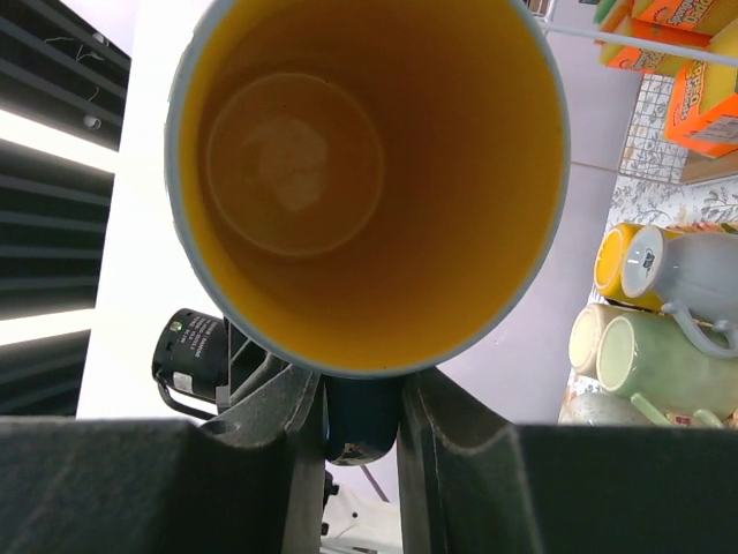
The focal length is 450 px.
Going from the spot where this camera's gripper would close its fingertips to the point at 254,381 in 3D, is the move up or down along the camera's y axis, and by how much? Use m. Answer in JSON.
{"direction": "down", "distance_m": 0.023}

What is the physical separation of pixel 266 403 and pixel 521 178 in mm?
70

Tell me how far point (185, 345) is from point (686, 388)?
399 millimetres

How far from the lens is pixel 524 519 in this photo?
0.030 m

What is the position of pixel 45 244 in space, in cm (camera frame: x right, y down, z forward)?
(-172.0, -20.2, 238.0)

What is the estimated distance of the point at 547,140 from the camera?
0.296 ft

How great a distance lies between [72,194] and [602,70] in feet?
8.557

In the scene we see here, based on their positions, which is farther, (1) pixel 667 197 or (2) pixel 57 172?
(2) pixel 57 172

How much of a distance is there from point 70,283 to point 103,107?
100.1cm

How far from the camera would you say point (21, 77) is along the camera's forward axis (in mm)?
2050

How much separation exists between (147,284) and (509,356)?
0.707m

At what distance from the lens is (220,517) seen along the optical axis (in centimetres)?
3.0

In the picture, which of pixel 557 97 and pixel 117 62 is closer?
pixel 557 97

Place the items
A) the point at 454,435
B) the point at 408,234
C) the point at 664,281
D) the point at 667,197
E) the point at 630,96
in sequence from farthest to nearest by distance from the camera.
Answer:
the point at 630,96 → the point at 667,197 → the point at 664,281 → the point at 408,234 → the point at 454,435

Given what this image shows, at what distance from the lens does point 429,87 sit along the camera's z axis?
0.121 m

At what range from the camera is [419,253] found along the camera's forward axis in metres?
0.128

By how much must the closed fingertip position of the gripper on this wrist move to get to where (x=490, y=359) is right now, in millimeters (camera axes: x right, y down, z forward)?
(226, 124, 691)

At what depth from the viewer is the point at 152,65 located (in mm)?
844

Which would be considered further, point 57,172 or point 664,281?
point 57,172

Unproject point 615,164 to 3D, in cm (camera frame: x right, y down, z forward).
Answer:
(43.4, -20.7, 79.3)

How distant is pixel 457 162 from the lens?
12.3 cm

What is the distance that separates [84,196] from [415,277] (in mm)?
2913

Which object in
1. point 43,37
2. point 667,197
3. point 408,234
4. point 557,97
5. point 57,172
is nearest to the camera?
point 557,97

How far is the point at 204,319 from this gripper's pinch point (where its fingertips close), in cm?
20.4

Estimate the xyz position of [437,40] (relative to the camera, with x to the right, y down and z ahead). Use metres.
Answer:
(0.016, -0.056, 0.105)

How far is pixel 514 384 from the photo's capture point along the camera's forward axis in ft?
2.744

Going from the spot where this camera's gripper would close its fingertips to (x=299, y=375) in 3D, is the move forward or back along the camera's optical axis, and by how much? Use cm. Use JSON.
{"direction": "back", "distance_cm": 4.9}
